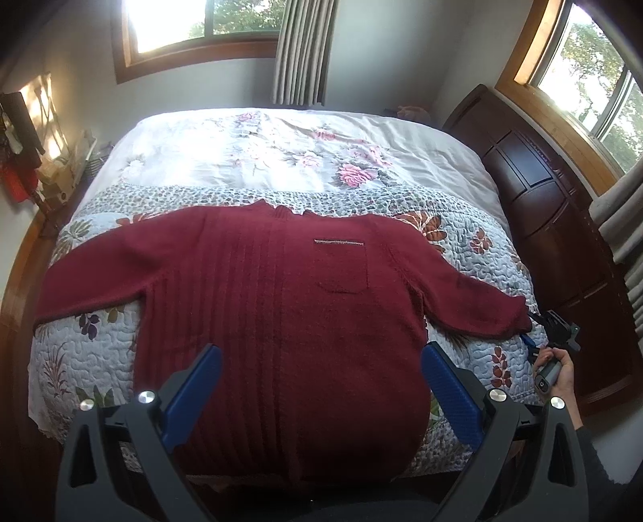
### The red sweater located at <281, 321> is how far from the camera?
33.3 cm.

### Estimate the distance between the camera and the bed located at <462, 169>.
90.9 cm.

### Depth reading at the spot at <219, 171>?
81.7 cm.

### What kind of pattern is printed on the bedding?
Floral

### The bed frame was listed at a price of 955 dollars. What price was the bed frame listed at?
955 dollars

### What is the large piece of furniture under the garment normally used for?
Sleeping on

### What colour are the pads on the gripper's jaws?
Blue

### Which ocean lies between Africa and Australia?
The Indian Ocean lies between Africa and Australia.

